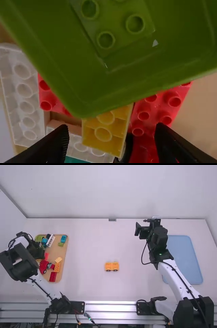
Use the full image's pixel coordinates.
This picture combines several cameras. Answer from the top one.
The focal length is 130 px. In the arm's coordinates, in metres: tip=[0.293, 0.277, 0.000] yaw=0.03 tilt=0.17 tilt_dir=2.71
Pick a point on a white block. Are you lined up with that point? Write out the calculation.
White block: at (23, 91)
Where the gripper would land: (112, 131)
Gap right in the image ≈ -0.073 m
Gap up in the image ≈ 0.022 m
Image right, in the arm's axes = (cos(yaw), sin(yaw)) = (cos(0.03), sin(0.03)) = (1.000, 0.030)
Image up, in the arm's axes = (-sin(yaw), cos(yaw)) = (-0.030, 1.000)
Move = gap right × image right + gap up × image up = -0.073 × (1.000, 0.030) + 0.022 × (-0.030, 1.000) = (-0.074, 0.020) m
Target = tip + move = (0.293, 0.277) + (-0.074, 0.020) = (0.219, 0.297) m
Distance to move = √((-0.074)² + 0.020²) = 0.077 m
Lined up (within 0.02 m)? 0.077 ≥ 0.02, so no
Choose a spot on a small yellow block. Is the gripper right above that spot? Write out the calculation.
Small yellow block: at (103, 132)
Where the gripper would land: (112, 131)
Gap right in the image ≈ -0.005 m
Gap up in the image ≈ 0.002 m
Image right, in the arm's axes = (cos(yaw), sin(yaw)) = (cos(0.03), sin(0.03)) = (1.000, 0.030)
Image up, in the arm's axes = (-sin(yaw), cos(yaw)) = (-0.030, 1.000)
Move = gap right × image right + gap up × image up = -0.005 × (1.000, 0.030) + 0.002 × (-0.030, 1.000) = (-0.005, 0.002) m
Target = tip + move = (0.293, 0.277) + (-0.005, 0.002) = (0.288, 0.279) m
Distance to move = √((-0.005)² + 0.002²) = 0.005 m
Lined up (within 0.02 m)? 0.005 < 0.02, so yes
